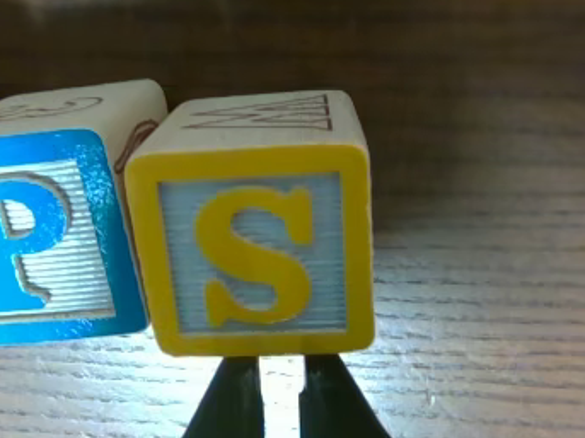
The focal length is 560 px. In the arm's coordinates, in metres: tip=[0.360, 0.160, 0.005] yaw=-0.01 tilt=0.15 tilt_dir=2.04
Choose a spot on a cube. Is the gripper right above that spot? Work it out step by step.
Cube: pixel (249, 167)
Going straight down, the gripper lands at: (270, 330)
Error right in the image: about 0.000 m
Error up in the image: about 0.042 m
Image right, in the arm's axes = (cos(yaw), sin(yaw)) = (cos(-0.01), sin(-0.01)) = (1.000, -0.010)
Image up, in the arm's axes = (-sin(yaw), cos(yaw)) = (0.010, 1.000)
Move = error right * image right + error up * image up = 0.000 * (1.000, -0.010) + 0.042 * (0.010, 1.000) = (0.000, 0.042) m
New position = tip + move = (0.360, 0.160) + (0.000, 0.042) = (0.360, 0.202) m
Distance to move = sqrt(0.000^2 + 0.042^2) = 0.042 m
Lined up (within 0.02 m)? 0.042 >= 0.02, so no
